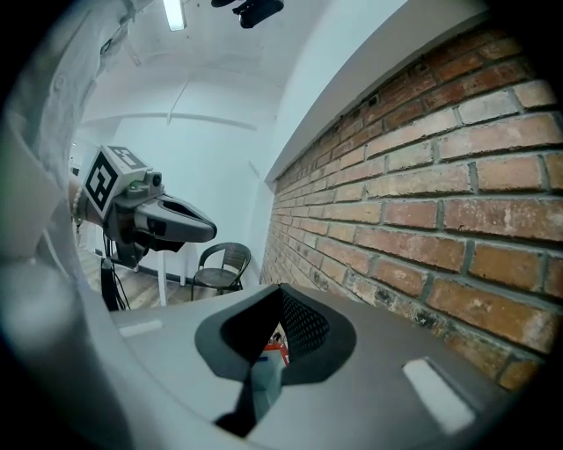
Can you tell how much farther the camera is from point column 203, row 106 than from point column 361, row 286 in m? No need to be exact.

1.0 meters

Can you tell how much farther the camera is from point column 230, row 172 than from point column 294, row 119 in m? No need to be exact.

0.9 meters

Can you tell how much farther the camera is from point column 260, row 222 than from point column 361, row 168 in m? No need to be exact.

1.2 meters

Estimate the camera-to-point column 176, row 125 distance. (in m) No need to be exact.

1.2 meters

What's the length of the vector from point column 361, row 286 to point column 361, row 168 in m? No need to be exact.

0.3 meters

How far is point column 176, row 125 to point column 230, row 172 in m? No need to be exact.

1.0 meters

